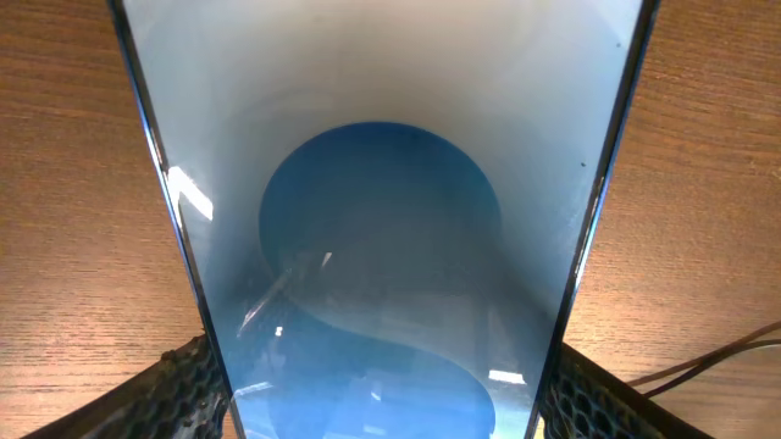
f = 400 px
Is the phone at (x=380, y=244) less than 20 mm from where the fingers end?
Nope.
